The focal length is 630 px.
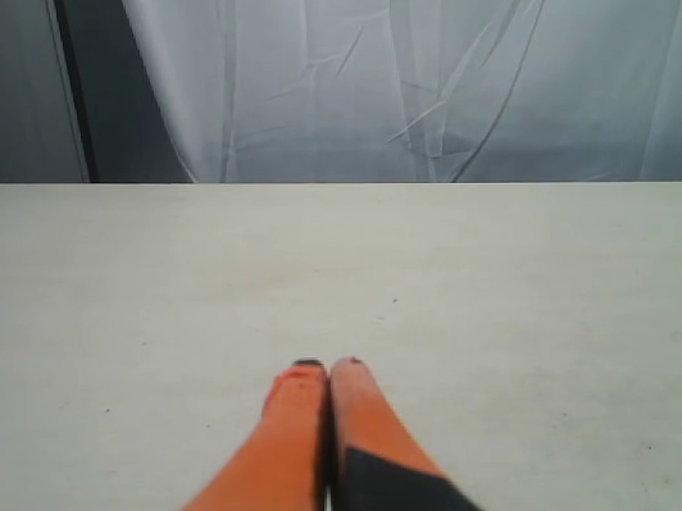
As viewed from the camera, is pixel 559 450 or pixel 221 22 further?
pixel 221 22

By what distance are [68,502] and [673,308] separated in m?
0.45

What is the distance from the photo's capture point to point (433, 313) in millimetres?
496

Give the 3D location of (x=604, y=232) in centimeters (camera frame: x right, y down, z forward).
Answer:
(25.4, -2.3, 62.2)

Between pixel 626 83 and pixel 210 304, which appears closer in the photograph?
pixel 210 304

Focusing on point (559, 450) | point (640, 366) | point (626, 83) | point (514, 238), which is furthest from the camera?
point (626, 83)

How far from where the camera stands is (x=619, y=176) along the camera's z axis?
0.80m

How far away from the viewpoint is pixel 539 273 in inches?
21.71

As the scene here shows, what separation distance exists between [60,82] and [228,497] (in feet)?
3.50

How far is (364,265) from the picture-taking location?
556 mm

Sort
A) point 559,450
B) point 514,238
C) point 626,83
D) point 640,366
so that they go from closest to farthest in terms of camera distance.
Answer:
point 559,450 < point 640,366 < point 514,238 < point 626,83

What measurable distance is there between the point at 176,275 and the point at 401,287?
191 millimetres

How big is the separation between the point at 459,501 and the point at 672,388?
0.41 metres

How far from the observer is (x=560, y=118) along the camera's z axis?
760 millimetres

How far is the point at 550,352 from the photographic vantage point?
17.94 inches

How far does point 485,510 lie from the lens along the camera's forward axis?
33.8cm

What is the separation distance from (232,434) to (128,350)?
115mm

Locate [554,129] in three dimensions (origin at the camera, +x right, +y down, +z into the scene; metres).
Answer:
(0.257, -0.152, 0.768)

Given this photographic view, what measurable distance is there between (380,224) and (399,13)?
24.5 cm

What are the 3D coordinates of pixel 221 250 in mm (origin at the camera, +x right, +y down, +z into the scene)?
(-110, -5, 575)

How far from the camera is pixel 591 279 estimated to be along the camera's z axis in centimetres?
54.5

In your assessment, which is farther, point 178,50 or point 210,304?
point 178,50

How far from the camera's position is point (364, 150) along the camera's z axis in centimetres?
77.1
